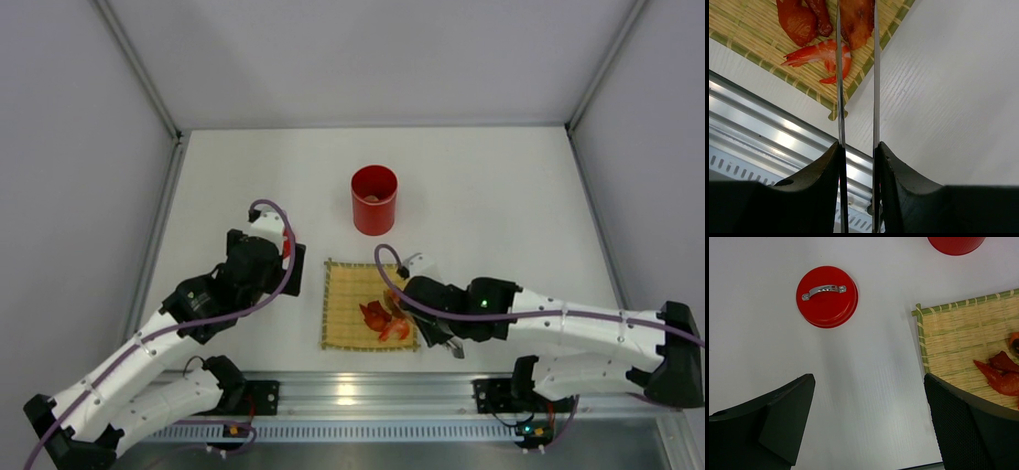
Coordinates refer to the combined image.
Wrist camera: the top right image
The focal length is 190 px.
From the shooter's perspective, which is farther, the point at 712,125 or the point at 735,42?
the point at 712,125

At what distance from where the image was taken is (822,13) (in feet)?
0.628

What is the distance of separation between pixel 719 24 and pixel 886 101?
202mm

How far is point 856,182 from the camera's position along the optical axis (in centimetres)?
29.1

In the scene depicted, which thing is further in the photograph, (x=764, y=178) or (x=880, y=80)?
(x=764, y=178)

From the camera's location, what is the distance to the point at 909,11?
205 millimetres

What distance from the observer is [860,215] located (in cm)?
31.3

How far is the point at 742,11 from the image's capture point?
19.7 centimetres

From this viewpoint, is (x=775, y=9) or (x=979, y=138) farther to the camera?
(x=979, y=138)

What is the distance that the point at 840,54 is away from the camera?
20.4 cm

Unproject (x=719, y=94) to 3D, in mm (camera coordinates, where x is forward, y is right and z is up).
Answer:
(237, -183, 29)

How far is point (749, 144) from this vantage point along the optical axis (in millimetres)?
262

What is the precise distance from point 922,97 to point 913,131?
0.048 m

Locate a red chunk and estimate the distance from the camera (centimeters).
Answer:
[796,22], 19.1 centimeters

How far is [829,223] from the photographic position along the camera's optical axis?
8.5 cm

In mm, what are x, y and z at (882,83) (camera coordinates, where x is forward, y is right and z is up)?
(234, 23, 42)

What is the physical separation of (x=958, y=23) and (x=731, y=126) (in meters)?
0.309

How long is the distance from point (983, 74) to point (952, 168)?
0.140 m
